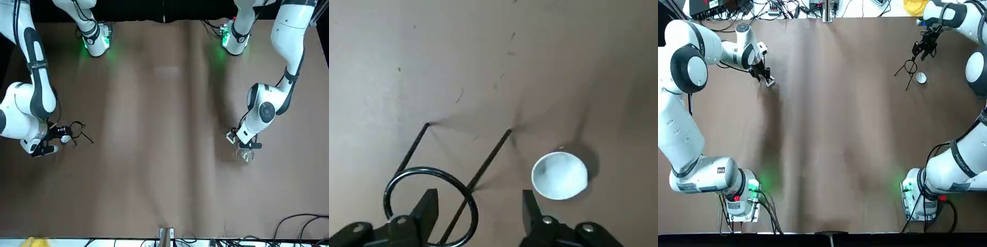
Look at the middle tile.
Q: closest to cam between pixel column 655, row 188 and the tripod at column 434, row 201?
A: The tripod at column 434, row 201.
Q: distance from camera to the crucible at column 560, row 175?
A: 27.2 cm.
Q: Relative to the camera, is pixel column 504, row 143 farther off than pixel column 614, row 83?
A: Yes.
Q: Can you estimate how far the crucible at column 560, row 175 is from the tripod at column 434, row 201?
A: 18.4 cm.
